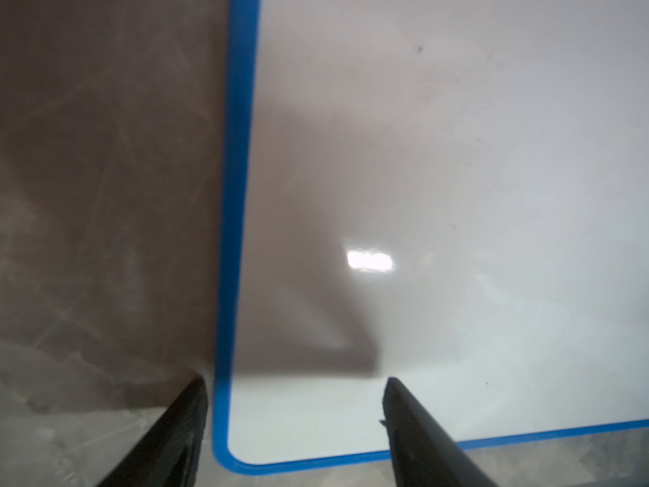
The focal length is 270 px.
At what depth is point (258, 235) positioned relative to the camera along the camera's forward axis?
0.075 m

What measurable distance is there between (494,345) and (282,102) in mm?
122

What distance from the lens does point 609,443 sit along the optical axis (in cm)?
20.3

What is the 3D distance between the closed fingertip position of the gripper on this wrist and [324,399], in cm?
2.0

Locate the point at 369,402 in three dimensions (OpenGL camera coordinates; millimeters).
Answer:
(18, -63, -119)

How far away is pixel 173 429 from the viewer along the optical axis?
6.9 cm

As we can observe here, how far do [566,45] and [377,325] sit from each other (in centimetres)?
8.9

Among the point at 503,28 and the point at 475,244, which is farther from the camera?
the point at 475,244

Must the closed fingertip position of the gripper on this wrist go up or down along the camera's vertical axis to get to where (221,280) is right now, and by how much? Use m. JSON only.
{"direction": "up", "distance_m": 0.039}

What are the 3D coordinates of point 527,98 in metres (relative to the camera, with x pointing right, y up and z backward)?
(0.053, 0.036, -0.077)

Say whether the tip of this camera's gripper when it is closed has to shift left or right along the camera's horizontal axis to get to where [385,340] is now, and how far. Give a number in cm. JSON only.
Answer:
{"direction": "right", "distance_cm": 3.2}

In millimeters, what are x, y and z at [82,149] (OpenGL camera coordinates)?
(-54, 19, -55)

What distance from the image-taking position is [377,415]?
4.90 inches

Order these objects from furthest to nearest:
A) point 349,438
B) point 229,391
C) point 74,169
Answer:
1. point 349,438
2. point 229,391
3. point 74,169

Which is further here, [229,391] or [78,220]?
[229,391]

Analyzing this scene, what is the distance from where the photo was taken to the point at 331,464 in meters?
0.131

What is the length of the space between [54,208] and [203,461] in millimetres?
105

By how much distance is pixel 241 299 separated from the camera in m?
0.081

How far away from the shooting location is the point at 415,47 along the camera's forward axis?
65mm

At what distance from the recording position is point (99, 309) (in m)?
0.070

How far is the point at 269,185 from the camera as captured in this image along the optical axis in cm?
7.0

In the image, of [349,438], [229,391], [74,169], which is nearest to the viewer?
[74,169]

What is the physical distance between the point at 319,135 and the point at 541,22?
58 millimetres

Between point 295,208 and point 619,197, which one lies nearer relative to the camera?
point 295,208

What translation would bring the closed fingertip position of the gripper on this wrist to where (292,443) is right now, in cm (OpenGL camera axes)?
(-0.4, -3.2, -2.2)

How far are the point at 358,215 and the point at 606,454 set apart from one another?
0.866 feet

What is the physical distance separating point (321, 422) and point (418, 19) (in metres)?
0.131
